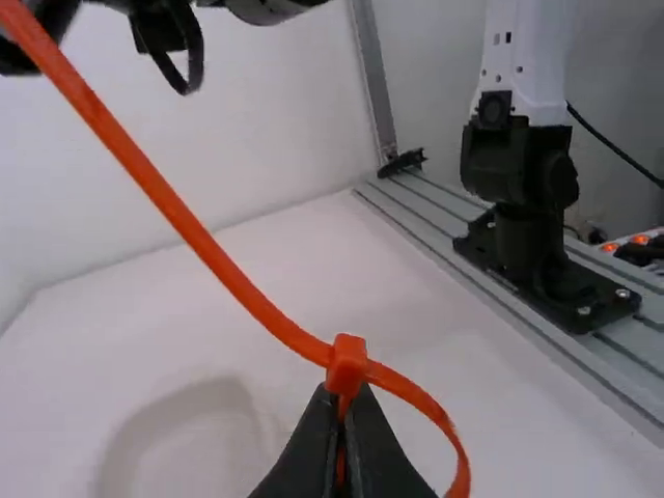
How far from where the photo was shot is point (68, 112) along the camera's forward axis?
721mm

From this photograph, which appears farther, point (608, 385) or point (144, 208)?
point (144, 208)

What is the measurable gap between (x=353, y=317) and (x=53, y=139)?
65.6cm

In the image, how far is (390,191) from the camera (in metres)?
0.748

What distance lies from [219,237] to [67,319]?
0.299 m

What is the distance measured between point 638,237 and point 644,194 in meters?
0.838

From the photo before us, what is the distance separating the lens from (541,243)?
0.371m

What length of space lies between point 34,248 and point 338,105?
673 millimetres

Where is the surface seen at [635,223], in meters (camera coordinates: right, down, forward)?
(0.888, -0.089, 1.209)

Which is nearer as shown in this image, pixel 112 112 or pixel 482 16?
pixel 112 112

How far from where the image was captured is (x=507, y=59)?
1.044 ft

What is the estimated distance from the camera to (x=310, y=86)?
0.814 meters

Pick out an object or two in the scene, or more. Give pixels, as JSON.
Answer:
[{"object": "orange cable tie", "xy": [208, 244]}]

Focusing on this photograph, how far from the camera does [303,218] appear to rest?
819 mm

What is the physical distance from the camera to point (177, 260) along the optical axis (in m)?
0.776

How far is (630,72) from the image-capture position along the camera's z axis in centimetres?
95.8

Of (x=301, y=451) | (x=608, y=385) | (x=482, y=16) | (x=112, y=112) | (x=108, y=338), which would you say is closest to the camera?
(x=301, y=451)

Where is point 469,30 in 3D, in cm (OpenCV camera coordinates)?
(25.9, -44.9, 81.0)
